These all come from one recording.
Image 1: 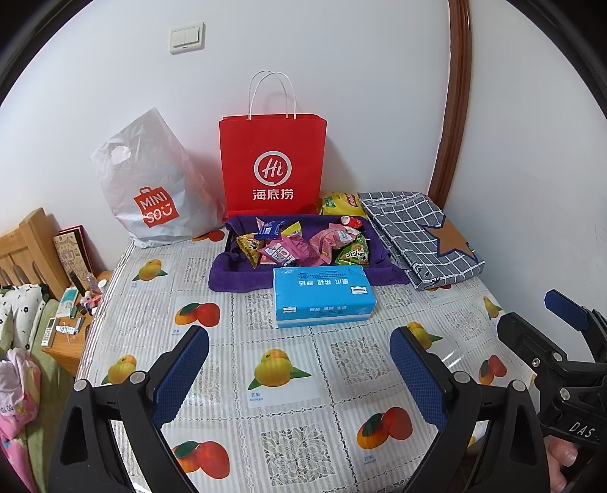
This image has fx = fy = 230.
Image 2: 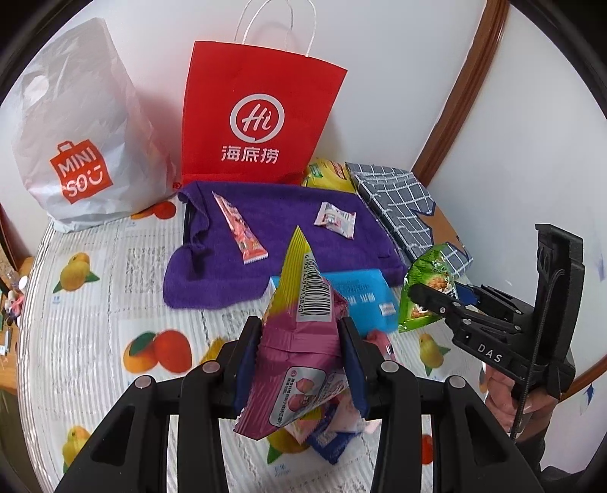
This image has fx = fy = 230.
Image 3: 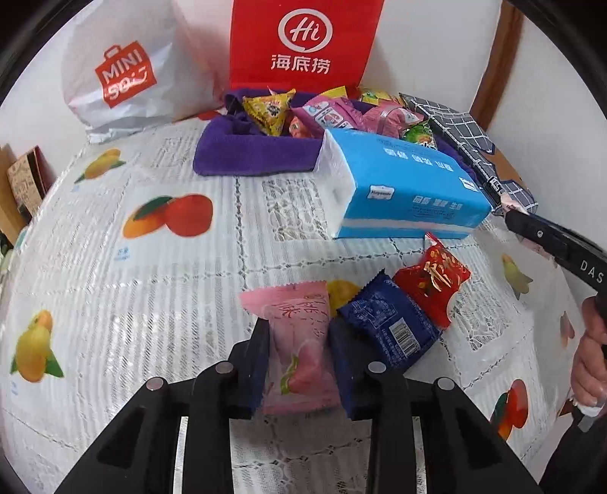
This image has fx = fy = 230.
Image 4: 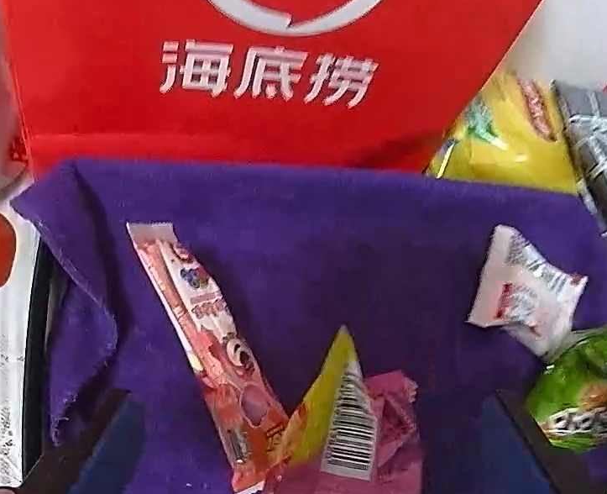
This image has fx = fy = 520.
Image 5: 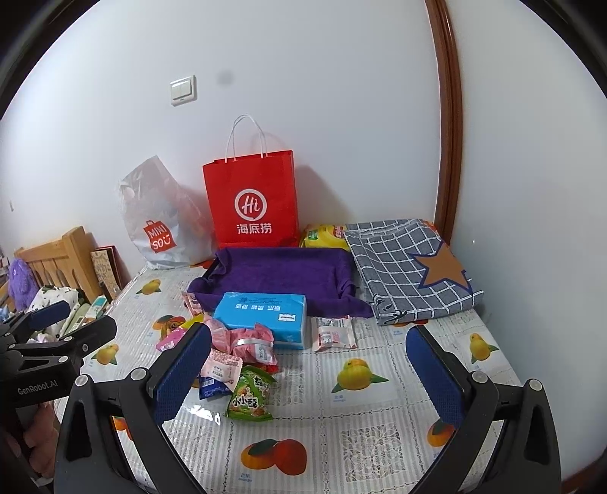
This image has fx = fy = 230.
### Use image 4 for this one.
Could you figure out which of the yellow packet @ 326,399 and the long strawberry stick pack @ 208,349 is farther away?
the long strawberry stick pack

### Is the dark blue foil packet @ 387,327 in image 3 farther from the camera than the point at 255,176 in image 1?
no

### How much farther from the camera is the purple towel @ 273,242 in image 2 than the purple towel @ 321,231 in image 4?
78 mm

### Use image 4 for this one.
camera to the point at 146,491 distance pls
186 mm

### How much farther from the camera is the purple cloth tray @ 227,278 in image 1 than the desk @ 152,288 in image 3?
264 mm

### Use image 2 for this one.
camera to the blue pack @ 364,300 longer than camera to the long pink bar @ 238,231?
no

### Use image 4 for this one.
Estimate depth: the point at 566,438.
229 mm

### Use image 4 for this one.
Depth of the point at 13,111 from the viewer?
248 mm

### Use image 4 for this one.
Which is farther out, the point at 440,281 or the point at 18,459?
the point at 440,281

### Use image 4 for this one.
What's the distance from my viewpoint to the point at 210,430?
209 mm

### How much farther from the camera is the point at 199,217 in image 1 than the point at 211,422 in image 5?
252 mm

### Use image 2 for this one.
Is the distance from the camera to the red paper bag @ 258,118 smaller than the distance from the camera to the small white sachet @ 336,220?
yes

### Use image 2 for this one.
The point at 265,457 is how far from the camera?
167 mm

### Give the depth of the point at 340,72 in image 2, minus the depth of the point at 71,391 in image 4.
78 mm

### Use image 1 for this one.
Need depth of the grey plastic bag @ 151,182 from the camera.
385 mm

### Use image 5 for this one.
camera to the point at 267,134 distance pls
585 mm

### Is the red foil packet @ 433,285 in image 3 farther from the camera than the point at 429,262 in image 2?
no

